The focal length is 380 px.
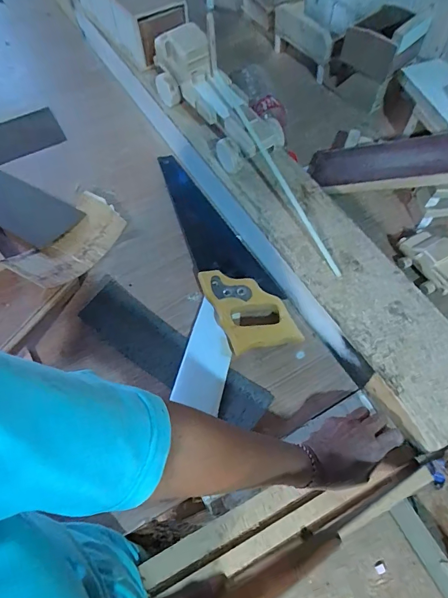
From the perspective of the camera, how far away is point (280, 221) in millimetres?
547

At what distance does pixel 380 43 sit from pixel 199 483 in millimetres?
776

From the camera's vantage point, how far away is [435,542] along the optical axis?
99.0 centimetres

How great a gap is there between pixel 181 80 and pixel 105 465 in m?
0.602

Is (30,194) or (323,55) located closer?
(30,194)

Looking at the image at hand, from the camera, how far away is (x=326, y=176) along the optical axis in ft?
2.112

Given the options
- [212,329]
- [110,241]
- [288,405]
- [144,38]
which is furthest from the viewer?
[144,38]

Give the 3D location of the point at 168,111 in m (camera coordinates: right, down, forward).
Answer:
(-0.092, -0.308, 0.675)

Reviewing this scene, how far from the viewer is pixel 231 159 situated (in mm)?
577

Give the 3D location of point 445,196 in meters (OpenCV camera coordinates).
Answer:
(0.325, -0.147, 0.577)

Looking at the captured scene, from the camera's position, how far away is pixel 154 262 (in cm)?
59.6

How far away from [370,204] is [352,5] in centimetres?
73.0

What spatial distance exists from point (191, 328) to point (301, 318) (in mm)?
159

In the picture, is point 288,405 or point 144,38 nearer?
point 288,405

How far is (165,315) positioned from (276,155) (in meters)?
0.292

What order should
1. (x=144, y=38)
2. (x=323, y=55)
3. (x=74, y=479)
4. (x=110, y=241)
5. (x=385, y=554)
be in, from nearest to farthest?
(x=74, y=479)
(x=110, y=241)
(x=144, y=38)
(x=323, y=55)
(x=385, y=554)

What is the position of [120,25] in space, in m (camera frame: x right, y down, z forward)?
(-0.184, -0.480, 0.734)

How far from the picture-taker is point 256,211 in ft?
1.830

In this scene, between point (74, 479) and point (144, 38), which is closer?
point (74, 479)

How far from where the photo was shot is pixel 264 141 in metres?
0.569

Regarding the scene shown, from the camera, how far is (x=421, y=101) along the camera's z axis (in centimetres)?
67.6

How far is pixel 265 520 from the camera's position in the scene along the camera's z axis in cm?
40.5

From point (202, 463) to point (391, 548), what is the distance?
3.501 feet
